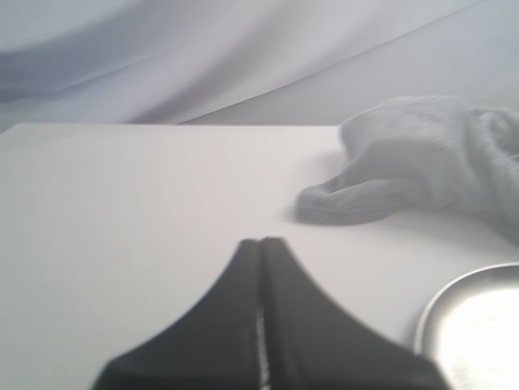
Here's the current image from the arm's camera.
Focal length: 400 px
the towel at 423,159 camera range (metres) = 0.383
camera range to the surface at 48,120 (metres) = 1.002
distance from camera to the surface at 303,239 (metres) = 0.409
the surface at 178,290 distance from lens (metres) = 0.359
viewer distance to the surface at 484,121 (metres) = 0.395
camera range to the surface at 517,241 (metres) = 0.393
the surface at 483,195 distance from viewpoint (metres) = 0.376
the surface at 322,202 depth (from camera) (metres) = 0.422
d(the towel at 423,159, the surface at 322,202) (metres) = 0.106
